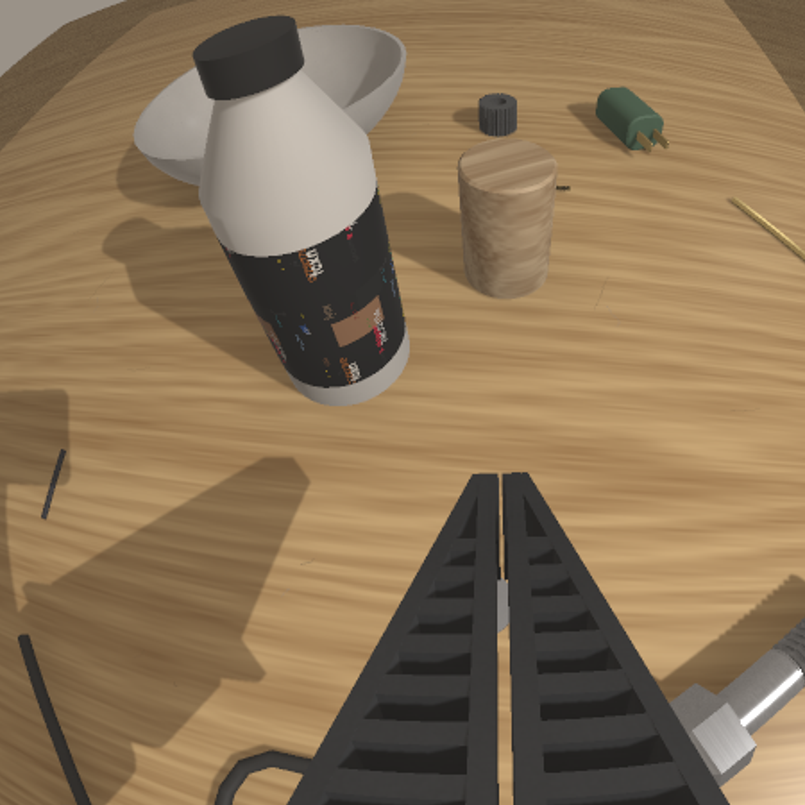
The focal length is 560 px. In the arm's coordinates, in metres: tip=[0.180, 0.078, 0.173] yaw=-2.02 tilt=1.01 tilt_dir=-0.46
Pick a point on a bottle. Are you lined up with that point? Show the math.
Bottle: at (299, 215)
Where the gripper would land if it went straight down: (498, 580)
Offset right in the picture ≈ -0.055 m
Offset up in the picture ≈ 0.078 m
Picture right, in the arm's axes = (cos(yaw), sin(yaw)) = (cos(-2.02), sin(-2.02)) = (-0.434, -0.901)
Picture up, in the arm's axes = (-sin(yaw), cos(yaw)) = (0.901, -0.434)
Move = offset right × picture right + offset up × picture up = -0.055 × (-0.434, -0.901) + 0.078 × (0.901, -0.434) = (0.094, 0.016) m
Goal = tip + move = (0.180, 0.078) + (0.094, 0.016) = (0.274, 0.094) m
Length of the move = √(0.094² + 0.016²) = 0.095 m
Lined up (within 0.02 m)? 0.095 ≥ 0.02, so no
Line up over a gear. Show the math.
Gear: at (498, 115)
Where the gripper would land if it went straight down: (498, 580)
Offset right in the picture ≈ 0.006 m
Offset up in the picture ≈ 0.280 m
Picture right, in the arm's axes = (cos(yaw), sin(yaw)) = (cos(-2.02), sin(-2.02)) = (-0.434, -0.901)
Picture up, in the arm's axes = (-sin(yaw), cos(yaw)) = (0.901, -0.434)
Move = offset right × picture right + offset up × picture up = 0.006 × (-0.434, -0.901) + 0.280 × (0.901, -0.434) = (0.250, -0.127) m
Goal = tip + move = (0.180, 0.078) + (0.250, -0.127) = (0.430, -0.049) m
Length of the move = √(0.250² + (-0.127)²) = 0.280 m
Already lined up (within 0.02 m)? 0.280 ≥ 0.02, so no
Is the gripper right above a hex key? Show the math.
Hex key: at (791, 244)
Where the gripper would land if it went straight down: (498, 580)
Offset right in the picture ≈ 0.174 m
Offset up in the picture ≈ 0.180 m
Picture right, in the arm's axes = (cos(yaw), sin(yaw)) = (cos(-2.02), sin(-2.02)) = (-0.434, -0.901)
Picture up, in the arm's axes = (-sin(yaw), cos(yaw)) = (0.901, -0.434)
Move = offset right × picture right + offset up × picture up = 0.174 × (-0.434, -0.901) + 0.180 × (0.901, -0.434) = (0.087, -0.235) m
Goal = tip + move = (0.180, 0.078) + (0.087, -0.235) = (0.267, -0.157) m
Length of the move = √(0.087² + (-0.235)²) = 0.251 m
Lined up (within 0.02 m)? 0.251 ≥ 0.02, so no
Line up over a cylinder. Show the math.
Cylinder: at (507, 215)
Where the gripper would land if it went straight down: (498, 580)
Offset right in the picture ≈ 0.006 m
Offset up in the picture ≈ 0.133 m
Picture right, in the arm's axes = (cos(yaw), sin(yaw)) = (cos(-2.02), sin(-2.02)) = (-0.434, -0.901)
Picture up, in the arm's axes = (-sin(yaw), cos(yaw)) = (0.901, -0.434)
Move = offset right × picture right + offset up × picture up = 0.006 × (-0.434, -0.901) + 0.133 × (0.901, -0.434) = (0.117, -0.063) m
Goal = tip + move = (0.180, 0.078) + (0.117, -0.063) = (0.297, 0.015) m
Length of the move = √(0.117² + (-0.063)²) = 0.133 m
Already lined up (within 0.02 m)? 0.133 ≥ 0.02, so no
